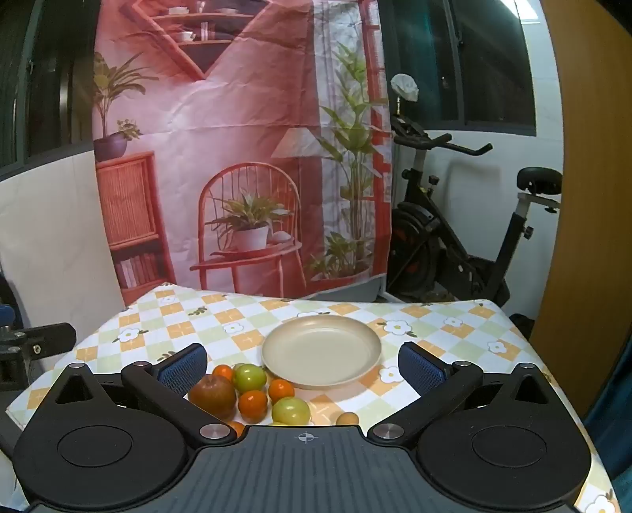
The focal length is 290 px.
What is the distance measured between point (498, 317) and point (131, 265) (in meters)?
1.10

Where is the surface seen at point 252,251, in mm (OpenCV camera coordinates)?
(-203, -98, 1138)

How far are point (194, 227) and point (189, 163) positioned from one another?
0.757ft

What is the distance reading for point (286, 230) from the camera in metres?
1.18

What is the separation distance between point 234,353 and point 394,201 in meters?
1.28

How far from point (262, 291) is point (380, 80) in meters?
1.13

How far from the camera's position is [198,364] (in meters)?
0.12

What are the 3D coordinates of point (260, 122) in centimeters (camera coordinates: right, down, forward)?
(-16.4, -56.9, 97.7)

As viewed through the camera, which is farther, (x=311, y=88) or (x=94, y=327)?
(x=94, y=327)

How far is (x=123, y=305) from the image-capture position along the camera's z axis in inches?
47.23

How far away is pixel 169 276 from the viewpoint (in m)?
1.00

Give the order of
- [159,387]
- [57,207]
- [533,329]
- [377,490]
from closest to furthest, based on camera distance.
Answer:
1. [377,490]
2. [159,387]
3. [533,329]
4. [57,207]

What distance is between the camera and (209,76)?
823 millimetres

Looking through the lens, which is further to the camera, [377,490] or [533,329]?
[533,329]

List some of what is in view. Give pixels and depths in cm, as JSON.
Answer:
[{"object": "printed backdrop", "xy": [237, 158], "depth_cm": 98.6}, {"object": "small tan fruit", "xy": [348, 418], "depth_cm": 32.8}, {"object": "red-brown apple", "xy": [212, 395], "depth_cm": 34.3}, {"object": "empty beige plate", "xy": [322, 351], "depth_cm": 49.1}, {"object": "exercise bike", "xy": [454, 237], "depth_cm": 122.2}, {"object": "table", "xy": [454, 336], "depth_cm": 50.5}]

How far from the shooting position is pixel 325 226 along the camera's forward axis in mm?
1271

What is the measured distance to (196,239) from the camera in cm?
101.0

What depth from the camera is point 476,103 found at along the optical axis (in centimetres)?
121.4
